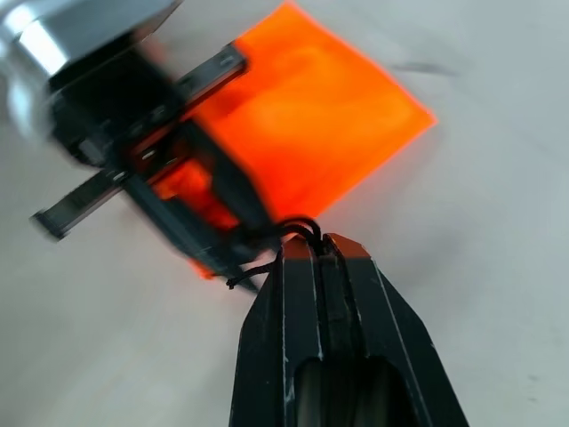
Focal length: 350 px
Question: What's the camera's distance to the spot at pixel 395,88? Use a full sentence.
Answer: From the lens, the spot at pixel 395,88 is about 0.267 m away.

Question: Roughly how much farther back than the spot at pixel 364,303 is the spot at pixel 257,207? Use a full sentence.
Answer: Relative to the camera, the spot at pixel 257,207 is deeper than the spot at pixel 364,303 by 0.080 m.

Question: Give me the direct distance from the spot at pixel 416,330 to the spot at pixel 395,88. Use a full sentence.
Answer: The 3D distance between the spot at pixel 416,330 and the spot at pixel 395,88 comes to 0.243 m.

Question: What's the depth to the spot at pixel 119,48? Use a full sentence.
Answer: The camera is separated from the spot at pixel 119,48 by 0.112 m.

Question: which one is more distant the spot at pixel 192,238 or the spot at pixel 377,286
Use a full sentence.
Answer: In terms of distance to the camera, between the spot at pixel 192,238 and the spot at pixel 377,286 the larger belongs to the spot at pixel 192,238.

